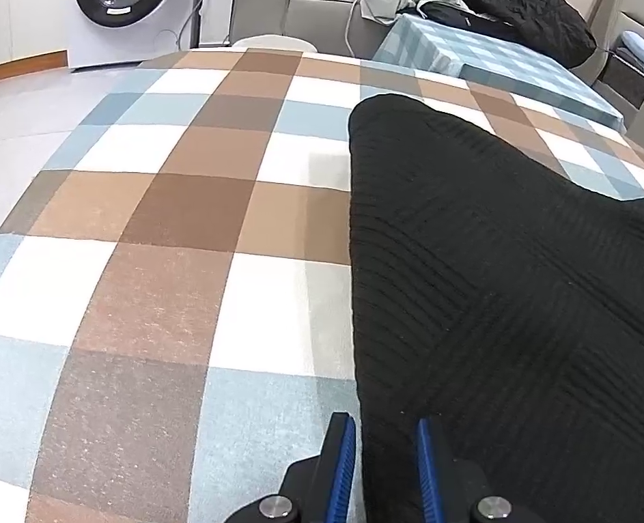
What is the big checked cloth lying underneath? a dark ribbed fabric item
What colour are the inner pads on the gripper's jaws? blue
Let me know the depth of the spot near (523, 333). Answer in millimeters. 159
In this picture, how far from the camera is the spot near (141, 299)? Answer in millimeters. 185
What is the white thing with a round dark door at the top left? It looks like a front-loading washing machine.
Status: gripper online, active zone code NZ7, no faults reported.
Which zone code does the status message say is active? NZ7
